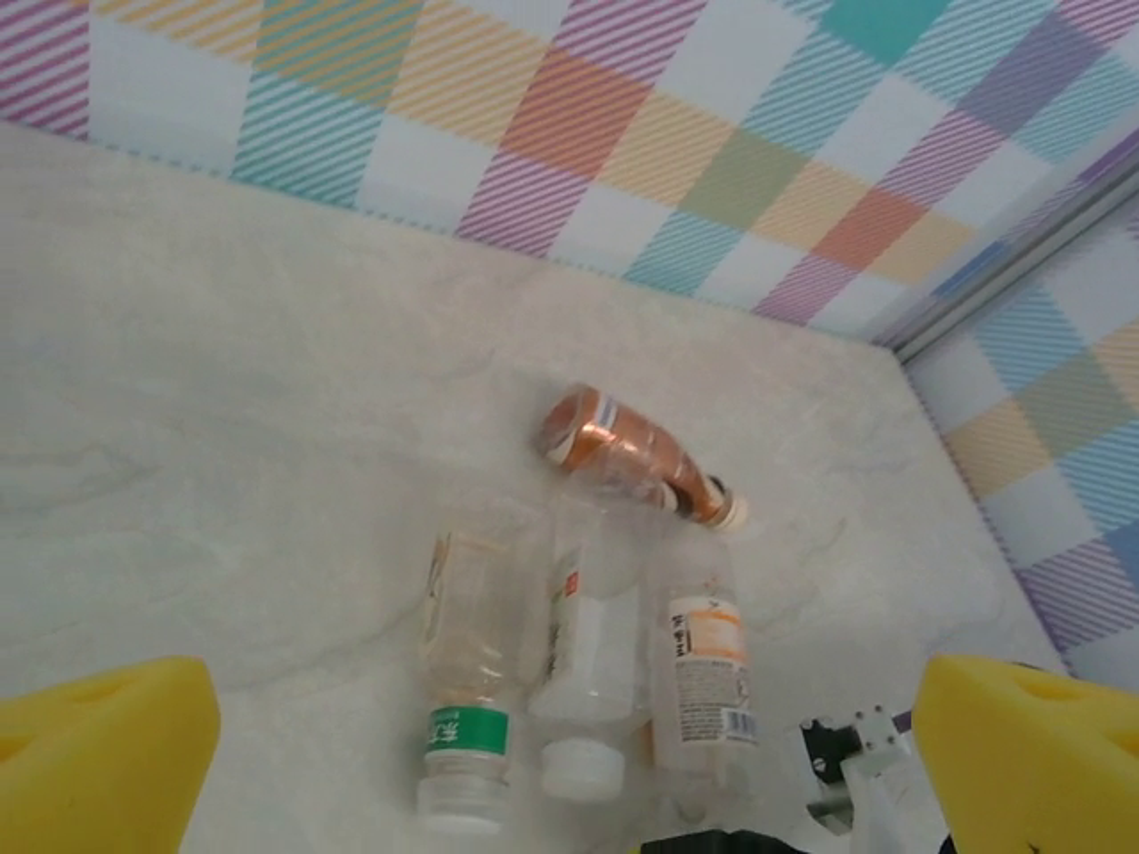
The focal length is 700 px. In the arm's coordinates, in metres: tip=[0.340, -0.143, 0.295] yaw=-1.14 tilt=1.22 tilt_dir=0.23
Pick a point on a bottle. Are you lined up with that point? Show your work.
Bottle: at (588, 422)
Going straight down, the gripper lands: below the image
Error right in the image ≈ 0.131 m
Error up in the image ≈ 0.259 m
Image right, in the arm's axes = (cos(yaw), sin(yaw)) = (cos(-1.14), sin(-1.14)) = (0.418, -0.909)
Image up, in the arm's axes = (-sin(yaw), cos(yaw)) = (0.909, 0.418)
Move = error right · image right + error up · image up = 0.131 · (0.418, -0.909) + 0.259 · (0.909, 0.418) = (0.290, -0.011) m
Goal = tip + move = (0.340, -0.143) + (0.290, -0.011) = (0.630, -0.154) m
Distance to move = √(0.290² + (-0.011)²) = 0.290 m
Lined up (within 0.02 m)? 0.290 ≥ 0.02, so no
